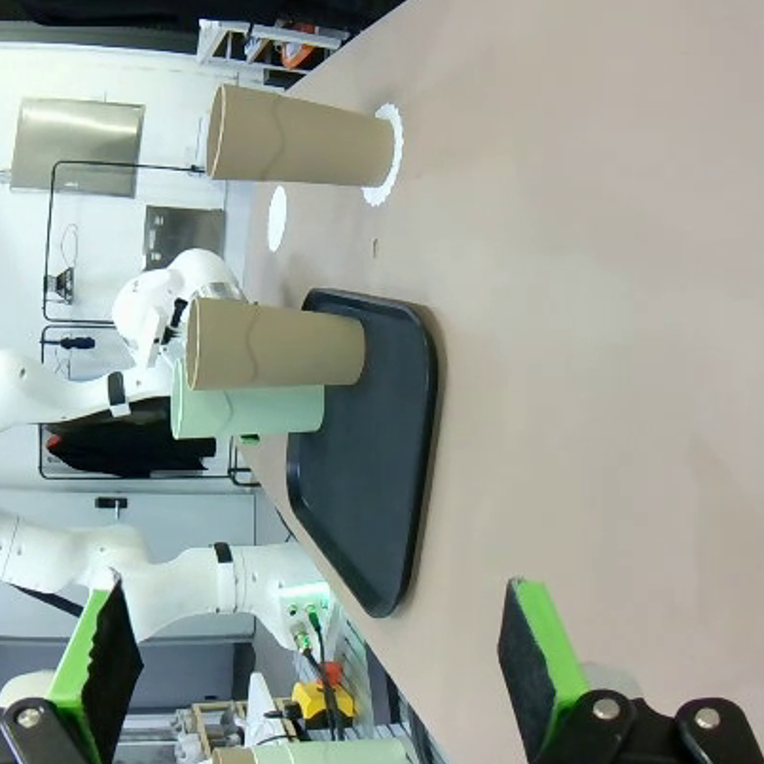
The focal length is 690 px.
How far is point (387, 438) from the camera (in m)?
0.57
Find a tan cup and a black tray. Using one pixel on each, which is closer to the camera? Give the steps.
Tan cup: at (264, 135), depth ≈ 53.3 cm
Black tray: at (357, 474), depth ≈ 63.4 cm
Compare the depths: 53.3 < 63.4
Answer: tan cup
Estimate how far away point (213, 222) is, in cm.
425.7
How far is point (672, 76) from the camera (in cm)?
26.7
